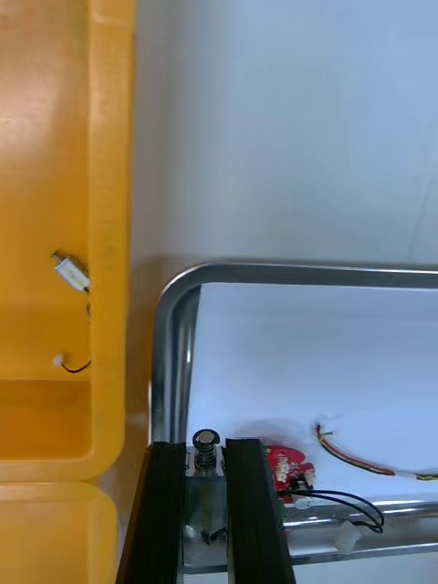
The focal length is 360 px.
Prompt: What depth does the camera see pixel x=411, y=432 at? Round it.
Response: 30 cm.

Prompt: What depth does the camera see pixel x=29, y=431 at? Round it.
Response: 20 cm.

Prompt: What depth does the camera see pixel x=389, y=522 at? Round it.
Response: 32 cm.

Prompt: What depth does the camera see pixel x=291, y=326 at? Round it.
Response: 26 cm.

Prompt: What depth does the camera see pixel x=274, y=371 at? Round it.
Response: 27 cm.

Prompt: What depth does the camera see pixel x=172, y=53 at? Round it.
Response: 19 cm.

